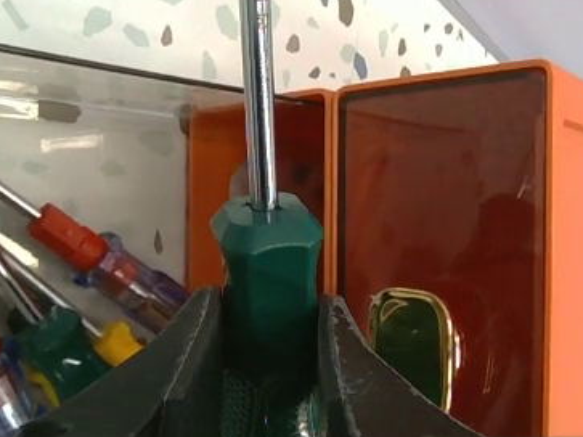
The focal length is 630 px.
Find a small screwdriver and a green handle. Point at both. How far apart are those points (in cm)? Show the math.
Small screwdriver: at (146, 293), depth ~ 21.5 cm
Green handle: at (55, 344), depth ~ 18.8 cm
Offset across the image ~ 2.4 cm
Depth offset = 21.5 - 18.8 = 2.7 cm
Total distance = sqrt(offset across the image**2 + depth offset**2) = sqrt(2.4**2 + 2.7**2) = 3.6 cm
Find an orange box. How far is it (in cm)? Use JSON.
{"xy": [508, 191], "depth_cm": 17.0}
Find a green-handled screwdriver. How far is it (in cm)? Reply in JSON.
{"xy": [269, 236], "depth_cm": 12.9}
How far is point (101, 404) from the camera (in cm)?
8.3
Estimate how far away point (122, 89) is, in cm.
20.3
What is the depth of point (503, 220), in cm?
17.1
